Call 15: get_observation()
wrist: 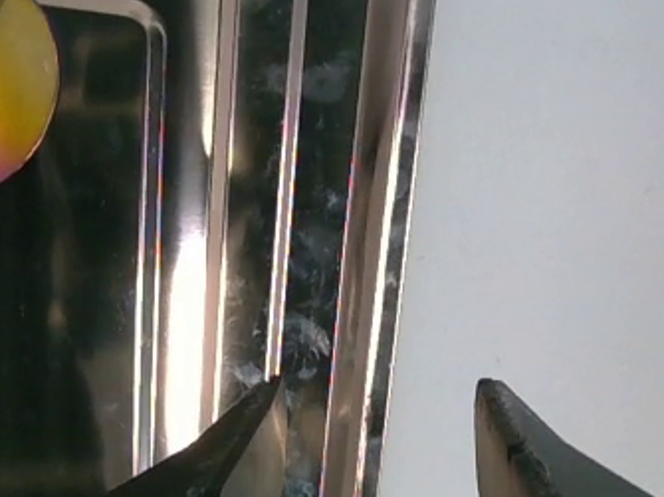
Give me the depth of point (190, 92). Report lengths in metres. 0.254
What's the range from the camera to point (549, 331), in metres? 0.312
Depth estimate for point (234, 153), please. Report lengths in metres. 0.262
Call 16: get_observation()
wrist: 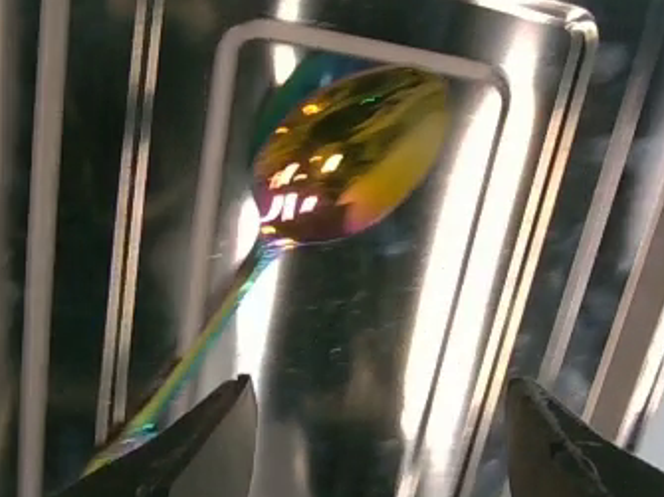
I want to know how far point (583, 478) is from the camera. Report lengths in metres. 0.093
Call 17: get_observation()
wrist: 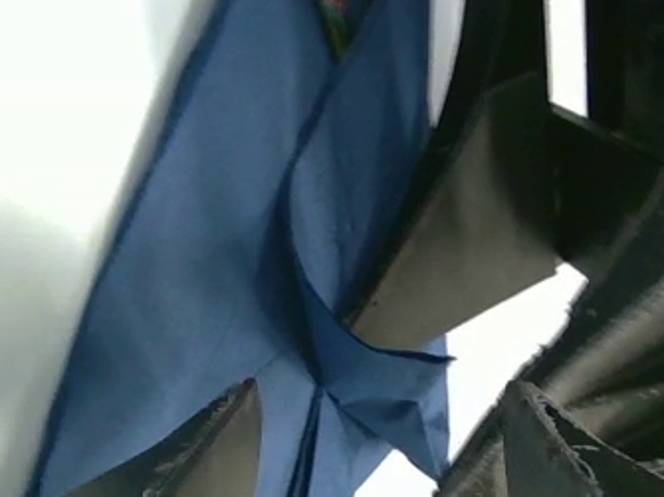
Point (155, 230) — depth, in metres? 0.154
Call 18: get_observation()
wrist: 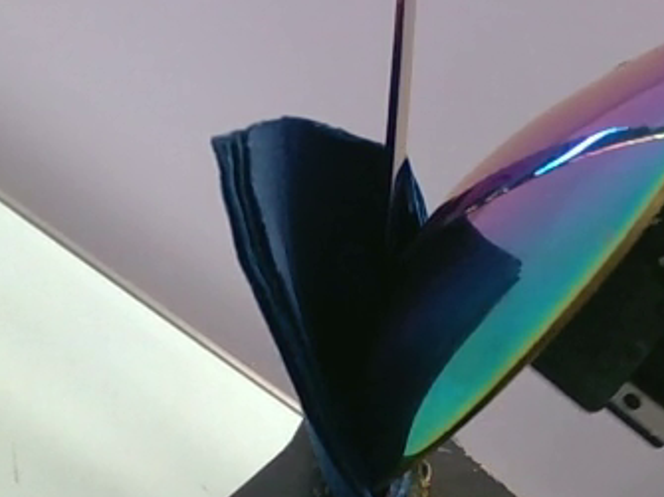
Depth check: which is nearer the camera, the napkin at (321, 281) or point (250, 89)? napkin at (321, 281)
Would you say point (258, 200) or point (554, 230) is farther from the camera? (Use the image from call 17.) point (554, 230)
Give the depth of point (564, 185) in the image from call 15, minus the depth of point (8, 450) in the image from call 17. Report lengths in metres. 0.166
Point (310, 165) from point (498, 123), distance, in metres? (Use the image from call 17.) 0.051
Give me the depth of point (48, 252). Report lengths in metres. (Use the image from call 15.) 0.253
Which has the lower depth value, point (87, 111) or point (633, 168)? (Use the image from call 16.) point (87, 111)
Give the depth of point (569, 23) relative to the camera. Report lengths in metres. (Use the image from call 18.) 0.694
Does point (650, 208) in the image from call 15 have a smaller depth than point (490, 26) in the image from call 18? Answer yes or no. yes
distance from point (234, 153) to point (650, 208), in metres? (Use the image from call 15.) 0.172
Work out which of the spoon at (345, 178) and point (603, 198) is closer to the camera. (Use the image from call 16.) spoon at (345, 178)
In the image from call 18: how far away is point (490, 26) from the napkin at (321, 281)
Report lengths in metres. 0.667
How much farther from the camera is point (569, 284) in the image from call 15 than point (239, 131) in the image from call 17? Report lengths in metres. 0.140
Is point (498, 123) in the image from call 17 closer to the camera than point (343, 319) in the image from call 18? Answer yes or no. no
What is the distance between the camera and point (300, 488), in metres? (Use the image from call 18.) 0.092
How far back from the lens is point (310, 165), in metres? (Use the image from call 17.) 0.191
